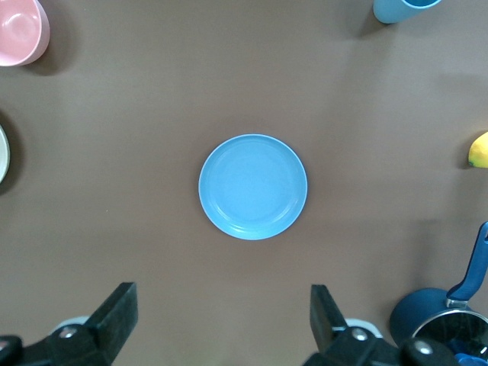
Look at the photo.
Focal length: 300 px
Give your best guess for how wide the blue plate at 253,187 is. about 20.0 cm
